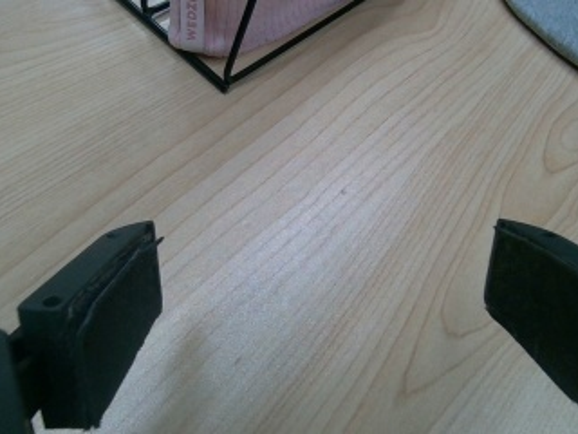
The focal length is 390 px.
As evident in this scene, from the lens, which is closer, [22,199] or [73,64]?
[22,199]

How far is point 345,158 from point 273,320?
0.08 metres

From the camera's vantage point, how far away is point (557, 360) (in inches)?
3.00

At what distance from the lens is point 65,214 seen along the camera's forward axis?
0.15 metres

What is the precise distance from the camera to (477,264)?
0.16 meters

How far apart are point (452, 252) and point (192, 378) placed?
0.366 ft

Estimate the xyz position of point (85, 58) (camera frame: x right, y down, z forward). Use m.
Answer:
(-0.098, -0.077, 0.186)

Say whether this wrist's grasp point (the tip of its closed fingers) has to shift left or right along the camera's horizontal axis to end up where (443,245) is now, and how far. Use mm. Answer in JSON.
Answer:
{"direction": "right", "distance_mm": 57}

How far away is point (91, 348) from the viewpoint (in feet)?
0.21

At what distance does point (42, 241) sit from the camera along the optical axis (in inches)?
5.70

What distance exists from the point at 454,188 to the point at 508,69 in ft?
0.30

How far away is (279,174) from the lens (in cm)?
16.9

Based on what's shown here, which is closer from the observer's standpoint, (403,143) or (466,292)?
(466,292)

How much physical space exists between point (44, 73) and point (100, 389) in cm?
16.9

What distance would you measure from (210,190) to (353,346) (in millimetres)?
83

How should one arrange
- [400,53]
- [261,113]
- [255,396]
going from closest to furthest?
[255,396], [261,113], [400,53]

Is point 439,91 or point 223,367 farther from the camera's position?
point 439,91

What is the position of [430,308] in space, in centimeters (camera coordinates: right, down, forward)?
(5.4, 3.5, 15.0)

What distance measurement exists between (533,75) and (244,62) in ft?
0.52

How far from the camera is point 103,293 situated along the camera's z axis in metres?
0.07

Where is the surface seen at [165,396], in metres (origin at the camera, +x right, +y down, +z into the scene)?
(-0.041, 0.059, 0.127)

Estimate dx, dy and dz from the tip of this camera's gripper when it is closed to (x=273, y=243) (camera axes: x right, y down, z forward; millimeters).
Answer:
(-13, 3, 42)

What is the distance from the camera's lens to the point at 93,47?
7.48 inches

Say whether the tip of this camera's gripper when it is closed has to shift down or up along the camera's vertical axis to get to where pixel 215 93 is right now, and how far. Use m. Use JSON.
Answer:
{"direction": "up", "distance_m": 0.066}

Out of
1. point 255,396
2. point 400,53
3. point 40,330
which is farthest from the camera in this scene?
point 400,53

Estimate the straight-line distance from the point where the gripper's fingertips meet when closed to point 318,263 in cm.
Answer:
4.1

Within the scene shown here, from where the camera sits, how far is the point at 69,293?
0.206 ft
